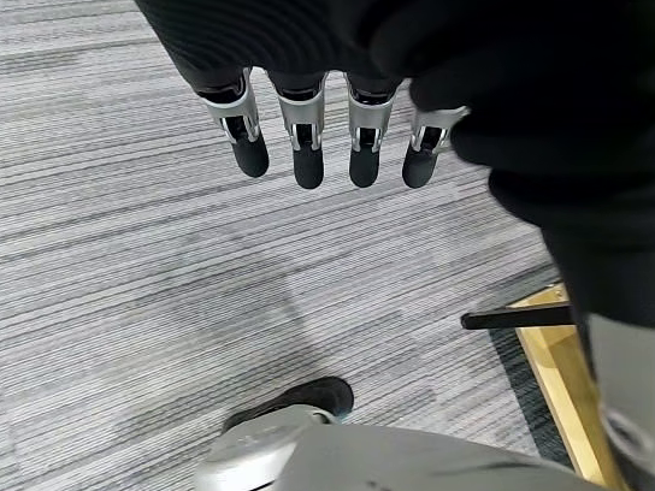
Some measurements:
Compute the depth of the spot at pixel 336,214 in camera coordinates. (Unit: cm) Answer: Approximately 59.6 centimetres.
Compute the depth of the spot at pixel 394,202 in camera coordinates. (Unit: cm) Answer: Approximately 63.4 centimetres.
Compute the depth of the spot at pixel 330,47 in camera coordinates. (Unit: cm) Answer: Approximately 8.2 centimetres.
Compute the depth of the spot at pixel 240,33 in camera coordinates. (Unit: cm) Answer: Approximately 8.0 centimetres.
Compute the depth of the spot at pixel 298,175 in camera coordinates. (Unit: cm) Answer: Approximately 18.8 centimetres.
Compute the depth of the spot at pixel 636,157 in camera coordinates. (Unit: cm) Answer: Approximately 4.6 centimetres.
